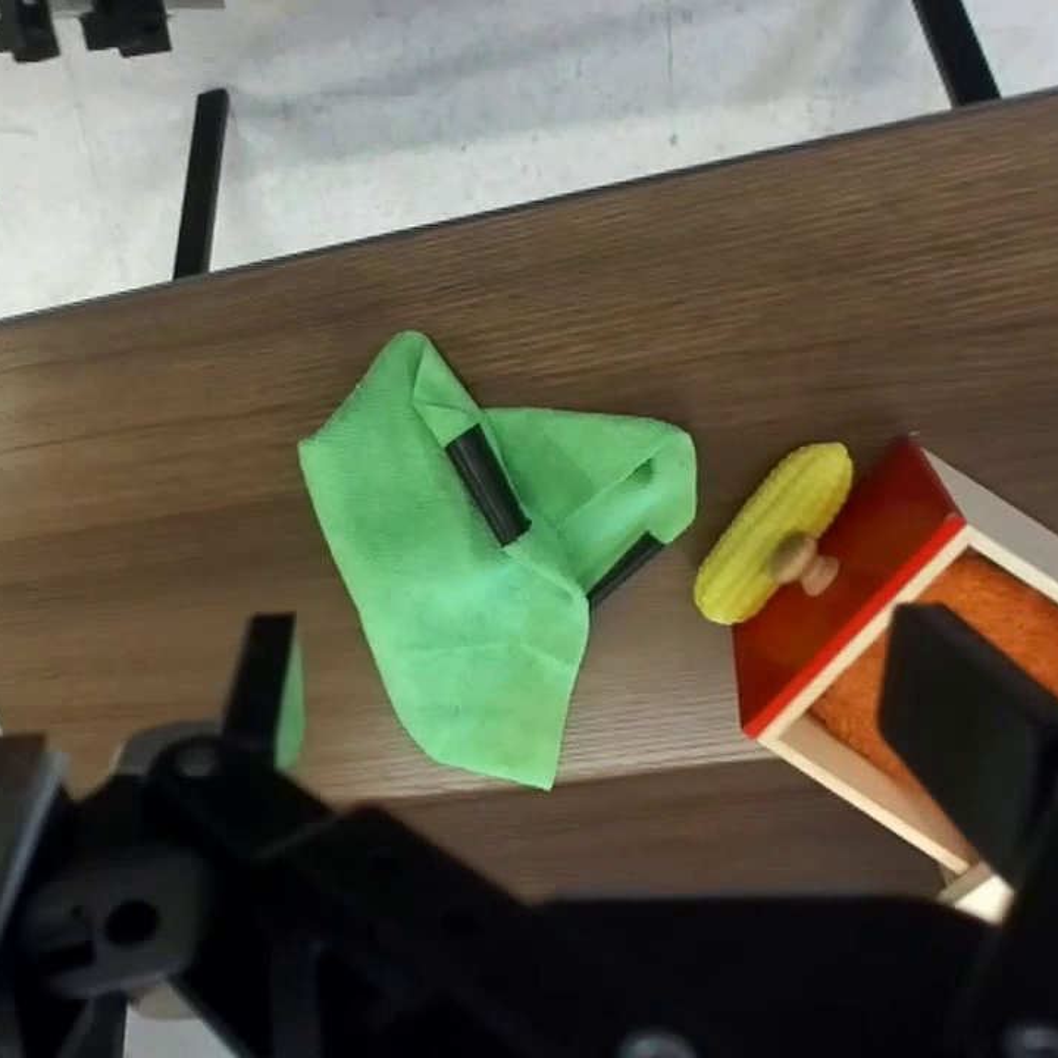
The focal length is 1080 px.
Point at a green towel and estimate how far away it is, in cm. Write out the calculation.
Position in the image: (473, 617)
Edges: (298, 458), (591, 613)
Span in pixels = √((591 − 298)² + (613 − 458)²) = 331 px
Real span ≈ 14.3 cm
Depth = focal length × real span / span in pixels = 1080 × 14.3 / 331 = 46.7 cm
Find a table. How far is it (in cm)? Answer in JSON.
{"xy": [106, 428], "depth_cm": 50.9}
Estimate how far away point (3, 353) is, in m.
0.50
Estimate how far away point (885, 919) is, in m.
0.09
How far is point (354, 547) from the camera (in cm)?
47.9
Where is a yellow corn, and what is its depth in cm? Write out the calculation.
Position in the image: (782, 531)
Edges: (703, 617), (843, 444)
Span in pixels = √((843 − 703)² + (617 − 444)²) = 223 px
Real span ≈ 9.1 cm
Depth = focal length × real span / span in pixels = 1080 × 9.1 / 223 = 44.1 cm
